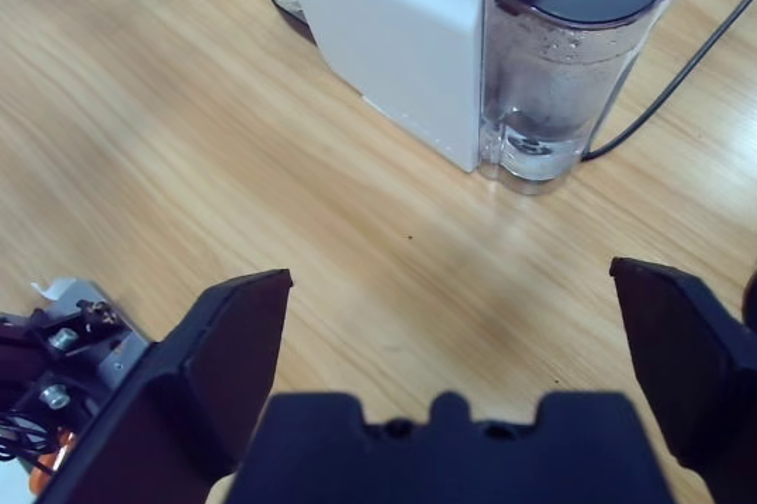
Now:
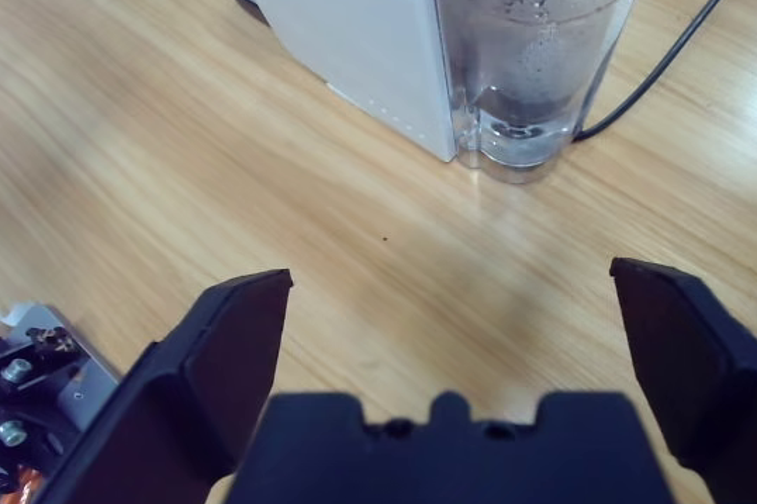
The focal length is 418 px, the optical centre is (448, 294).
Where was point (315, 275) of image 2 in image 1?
[344, 265]
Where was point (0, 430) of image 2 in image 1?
[46, 393]
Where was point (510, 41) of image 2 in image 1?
[542, 75]
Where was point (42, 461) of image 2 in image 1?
[80, 425]
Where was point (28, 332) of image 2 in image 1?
[79, 304]
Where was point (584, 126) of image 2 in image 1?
[591, 148]
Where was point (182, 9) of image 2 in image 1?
[228, 18]
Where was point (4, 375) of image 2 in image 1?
[52, 342]
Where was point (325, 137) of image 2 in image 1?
[359, 143]
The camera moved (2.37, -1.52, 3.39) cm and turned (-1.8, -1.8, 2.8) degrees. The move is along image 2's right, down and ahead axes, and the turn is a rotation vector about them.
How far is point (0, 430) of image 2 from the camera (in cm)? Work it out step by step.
In image 1: (46, 393)
Lens distortion: too large to triangulate
Estimated depth ≈ 25.5 cm
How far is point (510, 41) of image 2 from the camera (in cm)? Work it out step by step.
In image 1: (542, 75)
Lens distortion: small
Corrected for the turn = (542, 75) rotated by (1.8, 1.8, -2.8) degrees = (546, 51)
Parallax in x = 546 − 510 = 36 px
Pixels from centre = 546 − 448 = 98 px
Depth = (focal length × move right − pixels from centre × move ahead) / parallax = (418 × 2.37 − 98 × 3.39) / 36 = (990.66 − 332.22) / 36 = 658.44 / 36 = 18.3 cm
